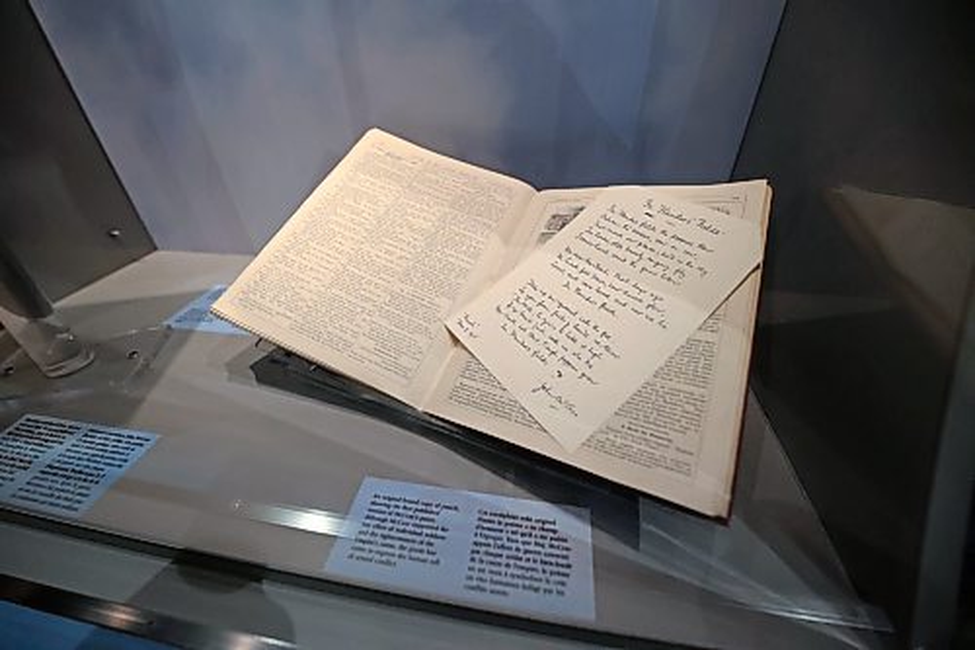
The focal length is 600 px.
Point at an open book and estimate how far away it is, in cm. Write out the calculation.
Pixel: (451, 254)
Endpoints: (279, 231), (740, 414)
Size in the image = sqrt((740 - 279)**2 + (414 - 231)**2) = 496 px
True size ~ 37.6 cm
Depth = focal length * true size / size in the image = 600 * 37.6 / 496 = 45.5 cm
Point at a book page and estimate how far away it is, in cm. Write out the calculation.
Pixel: (665, 405)
Endpoints: (451, 420), (751, 334)
Size in the image = sqrt((751 - 451)**2 + (420 - 334)**2) = 312 px
True size ~ 19.0 cm
Depth = focal length * true size / size in the image = 600 * 19.0 / 312 = 36.5 cm
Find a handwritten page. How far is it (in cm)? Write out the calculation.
Pixel: (607, 305)
Endpoints: (498, 379), (740, 219)
Size in the image = sqrt((740 - 498)**2 + (379 - 219)**2) = 290 px
True size ~ 20.2 cm
Depth = focal length * true size / size in the image = 600 * 20.2 / 290 = 41.8 cm
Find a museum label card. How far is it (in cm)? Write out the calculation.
Pixel: (470, 549)
Endpoints: (336, 539), (591, 568)
Size in the image = sqrt((591 - 336)**2 + (568 - 539)**2) = 257 px
True size ~ 16.7 cm
Depth = focal length * true size / size in the image = 600 * 16.7 / 257 = 39.0 cm
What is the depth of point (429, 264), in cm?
47.9
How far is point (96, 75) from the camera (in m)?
0.625
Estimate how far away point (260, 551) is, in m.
0.394
